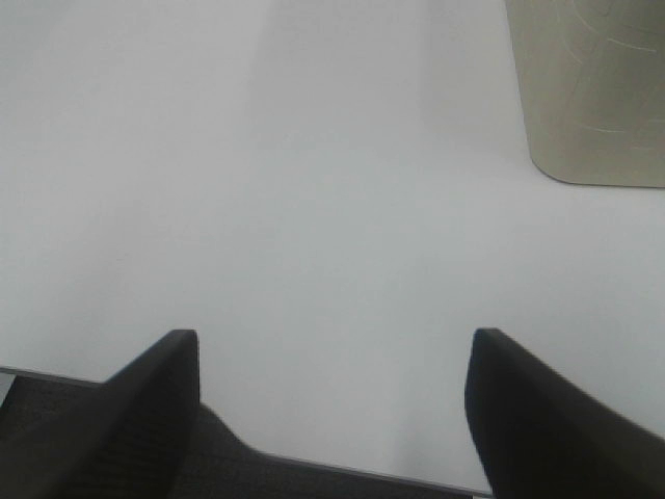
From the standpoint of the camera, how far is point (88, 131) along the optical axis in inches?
17.66

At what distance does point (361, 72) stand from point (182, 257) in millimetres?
234

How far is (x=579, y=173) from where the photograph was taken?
1.275 ft

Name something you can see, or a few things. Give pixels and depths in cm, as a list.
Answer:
- bare white table [313, 157]: 42.4 cm

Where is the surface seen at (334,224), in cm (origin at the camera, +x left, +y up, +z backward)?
(-0.1, 0.6, -38.9)

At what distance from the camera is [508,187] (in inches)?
15.77

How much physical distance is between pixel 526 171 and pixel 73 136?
37.5 centimetres

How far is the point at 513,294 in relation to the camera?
353 millimetres

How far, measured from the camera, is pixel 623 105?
32.8cm

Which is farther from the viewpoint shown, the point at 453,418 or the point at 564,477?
the point at 453,418

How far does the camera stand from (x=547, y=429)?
84 mm

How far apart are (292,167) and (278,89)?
0.299 ft

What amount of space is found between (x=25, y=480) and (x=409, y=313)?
300mm

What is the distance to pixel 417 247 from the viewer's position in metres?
0.375

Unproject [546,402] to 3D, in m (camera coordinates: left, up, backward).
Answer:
(-0.035, -0.028, -0.085)

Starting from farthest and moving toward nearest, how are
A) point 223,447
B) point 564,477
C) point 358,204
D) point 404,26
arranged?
point 404,26 → point 358,204 → point 223,447 → point 564,477

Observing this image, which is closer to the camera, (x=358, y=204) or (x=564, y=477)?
(x=564, y=477)

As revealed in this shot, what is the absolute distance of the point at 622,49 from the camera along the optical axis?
29.6cm
